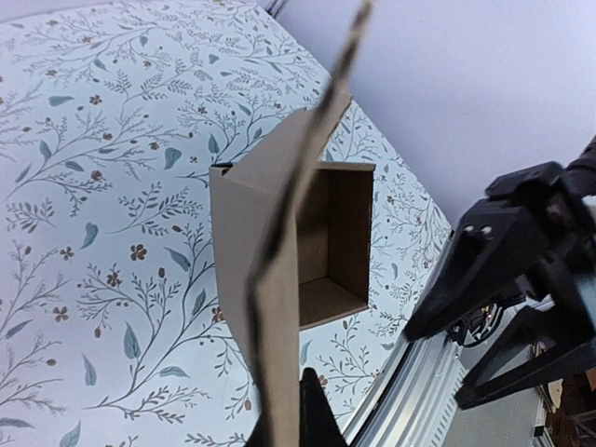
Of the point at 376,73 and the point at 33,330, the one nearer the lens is the point at 33,330.
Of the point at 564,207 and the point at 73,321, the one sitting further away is the point at 73,321.
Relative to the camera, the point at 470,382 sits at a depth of 139 mm.
